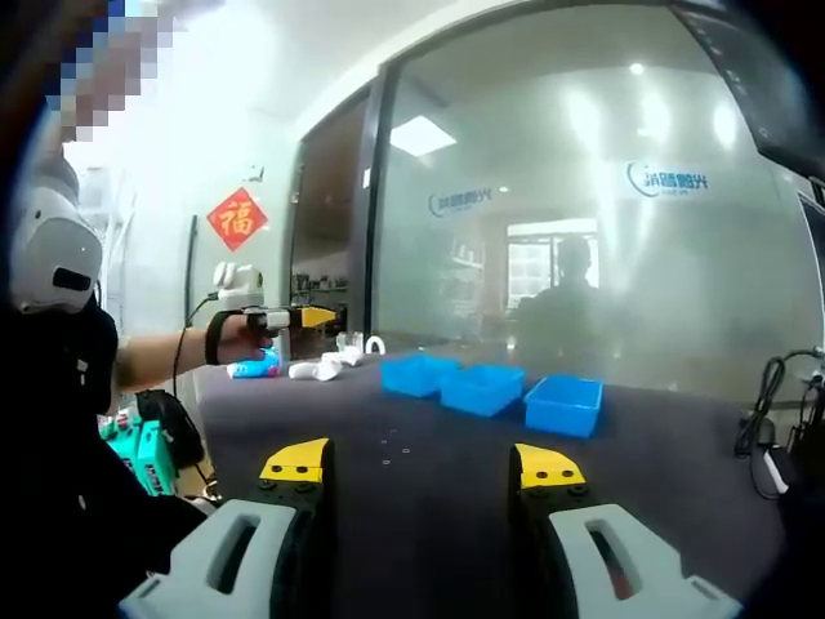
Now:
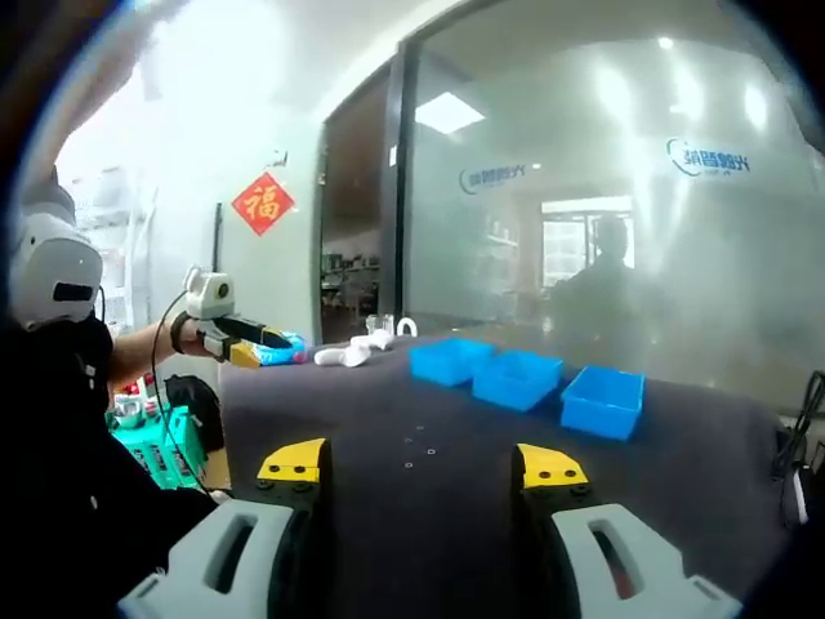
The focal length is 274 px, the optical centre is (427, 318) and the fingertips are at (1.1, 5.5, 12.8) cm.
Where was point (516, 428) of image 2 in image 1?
[484, 430]
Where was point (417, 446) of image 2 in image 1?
[393, 447]
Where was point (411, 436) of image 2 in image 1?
[387, 438]
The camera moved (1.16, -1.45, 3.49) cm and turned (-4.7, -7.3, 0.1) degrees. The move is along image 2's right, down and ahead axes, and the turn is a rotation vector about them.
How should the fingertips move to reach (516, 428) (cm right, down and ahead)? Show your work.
In image 1: (484, 430)
Lens distortion: small
Without the rotation = (484, 430) rotated by (4.7, 7.3, -0.1) degrees = (519, 408)
Disparity in y = 408 - 428 = -20 px
Pixels from centre = 408 - 318 = 90 px
Depth = (focal length * move down - pixels from centre * move ahead) / disparity = (274 * (-1.45) - 90 * 3.49) / (-20) = (-397.3 - 314.1) / (-20) = -711.4 / (-20) = 35.6 cm
Right of the camera: about 12.8 cm
Down from the camera: about 15.8 cm
Offset = (right, down, depth) - fingertips = (12.8, 15.8, 35.6) - (1.1, 5.5, 12.8) = (11.7, 10.3, 22.8) cm
Between the fingers? no
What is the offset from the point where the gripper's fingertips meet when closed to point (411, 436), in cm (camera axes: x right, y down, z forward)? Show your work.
In image 1: (387, 438)
Lens distortion: too large to triangulate
Depth by eye: about 33.6 cm
Right of the camera: about -2.0 cm
Down from the camera: about 15.6 cm
Offset = (right, down, depth) - fingertips = (-2.0, 15.6, 33.6) - (1.1, 5.5, 12.8) = (-3.1, 10.1, 20.8) cm
Between the fingers? no
